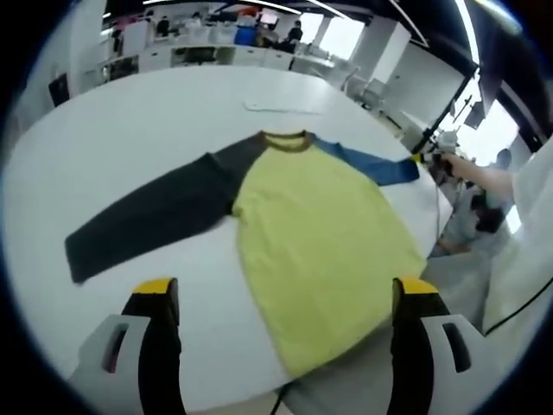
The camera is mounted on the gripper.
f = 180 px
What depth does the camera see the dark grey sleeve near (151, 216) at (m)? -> 0.217 m
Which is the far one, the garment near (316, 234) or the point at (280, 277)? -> The garment near (316, 234)
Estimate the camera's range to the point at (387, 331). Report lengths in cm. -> 20.6 cm
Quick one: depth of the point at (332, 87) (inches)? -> 39.3 in
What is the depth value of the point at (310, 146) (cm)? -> 43.2 cm
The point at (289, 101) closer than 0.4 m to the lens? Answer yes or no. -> No
